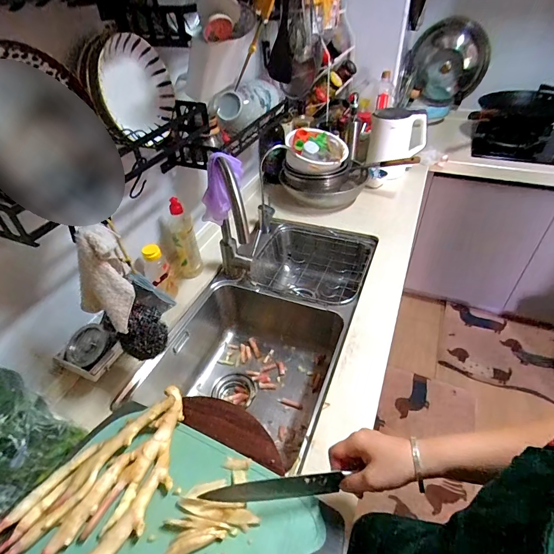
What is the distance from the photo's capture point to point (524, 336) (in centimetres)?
167.8

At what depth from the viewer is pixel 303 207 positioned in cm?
117.7

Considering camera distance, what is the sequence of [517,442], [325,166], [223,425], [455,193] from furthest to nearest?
[455,193]
[325,166]
[223,425]
[517,442]

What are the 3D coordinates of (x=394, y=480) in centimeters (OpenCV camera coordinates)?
(13.7, 23.7, 40.2)

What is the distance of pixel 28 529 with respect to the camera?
18.03 inches

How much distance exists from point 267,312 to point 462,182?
105.3 centimetres

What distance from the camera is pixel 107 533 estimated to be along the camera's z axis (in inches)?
17.68

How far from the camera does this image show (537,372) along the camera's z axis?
60.82 inches

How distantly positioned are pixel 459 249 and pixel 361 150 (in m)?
0.74

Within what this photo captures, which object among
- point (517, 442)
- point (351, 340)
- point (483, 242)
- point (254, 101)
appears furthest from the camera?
point (483, 242)

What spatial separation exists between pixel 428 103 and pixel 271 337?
1.49 metres

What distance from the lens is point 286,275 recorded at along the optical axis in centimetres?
114.3

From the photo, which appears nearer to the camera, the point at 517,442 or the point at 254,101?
the point at 517,442

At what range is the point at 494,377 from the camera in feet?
5.09

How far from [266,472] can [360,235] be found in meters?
0.73

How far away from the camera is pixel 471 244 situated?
1661mm

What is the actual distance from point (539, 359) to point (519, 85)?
131.6cm

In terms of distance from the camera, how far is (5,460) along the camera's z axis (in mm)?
468

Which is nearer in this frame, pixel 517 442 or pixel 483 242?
pixel 517 442

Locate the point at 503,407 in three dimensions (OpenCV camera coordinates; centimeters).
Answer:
(96.1, 55.5, 146.2)

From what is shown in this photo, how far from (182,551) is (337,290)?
72.5 cm

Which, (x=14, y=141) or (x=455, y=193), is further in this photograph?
(x=455, y=193)

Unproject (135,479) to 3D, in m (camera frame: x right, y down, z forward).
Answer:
(-0.205, 0.294, 0.500)
